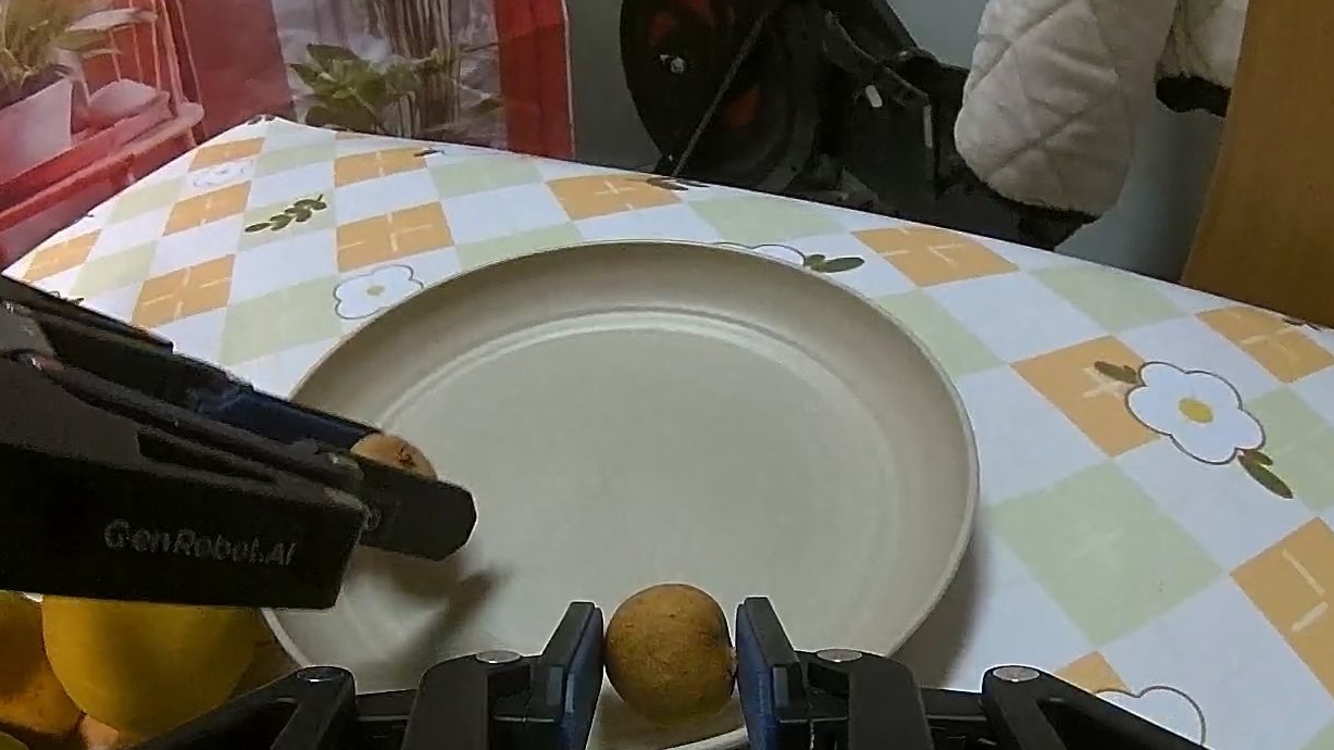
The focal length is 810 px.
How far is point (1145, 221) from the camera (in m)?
0.981
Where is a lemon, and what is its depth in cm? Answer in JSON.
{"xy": [140, 670], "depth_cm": 14.3}
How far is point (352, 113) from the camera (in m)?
0.913
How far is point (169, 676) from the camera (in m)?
0.146
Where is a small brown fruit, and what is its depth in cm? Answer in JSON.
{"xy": [665, 646], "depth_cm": 13.5}
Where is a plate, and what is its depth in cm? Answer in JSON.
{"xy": [702, 414], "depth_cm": 24.6}
